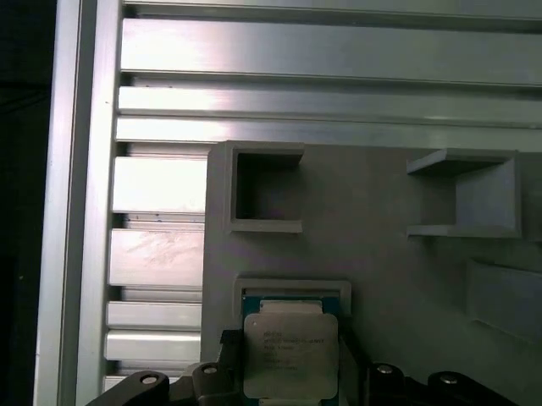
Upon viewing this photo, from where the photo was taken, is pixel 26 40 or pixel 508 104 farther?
pixel 26 40

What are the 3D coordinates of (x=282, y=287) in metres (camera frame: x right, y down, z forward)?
(0.006, 0.039, 0.164)

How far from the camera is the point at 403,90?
0.192 metres

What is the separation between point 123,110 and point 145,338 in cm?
12.8

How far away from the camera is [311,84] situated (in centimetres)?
19.2

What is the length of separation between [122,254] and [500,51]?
9.64 inches

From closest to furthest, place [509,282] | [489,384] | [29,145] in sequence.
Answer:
[509,282]
[489,384]
[29,145]

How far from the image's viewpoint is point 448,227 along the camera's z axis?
14.3 cm

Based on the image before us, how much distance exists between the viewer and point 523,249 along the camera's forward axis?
7.14 inches

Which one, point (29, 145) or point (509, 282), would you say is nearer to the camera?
point (509, 282)

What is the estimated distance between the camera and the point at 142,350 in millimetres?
182

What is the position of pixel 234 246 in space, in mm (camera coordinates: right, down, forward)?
(-19, 21, 178)

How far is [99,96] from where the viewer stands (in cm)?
18.7

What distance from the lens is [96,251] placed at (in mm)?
184

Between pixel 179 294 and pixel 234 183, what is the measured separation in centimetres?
8.0

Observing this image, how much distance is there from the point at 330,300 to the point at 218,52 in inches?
5.84

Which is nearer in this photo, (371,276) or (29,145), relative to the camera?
(371,276)

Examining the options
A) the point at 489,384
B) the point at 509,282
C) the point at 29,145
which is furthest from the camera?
the point at 29,145

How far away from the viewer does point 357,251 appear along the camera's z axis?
0.179m

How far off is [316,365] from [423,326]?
0.069m

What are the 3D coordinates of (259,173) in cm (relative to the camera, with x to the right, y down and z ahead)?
(-0.5, -1.7, 18.0)

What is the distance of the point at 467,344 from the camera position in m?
0.178

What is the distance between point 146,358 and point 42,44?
4.025 feet
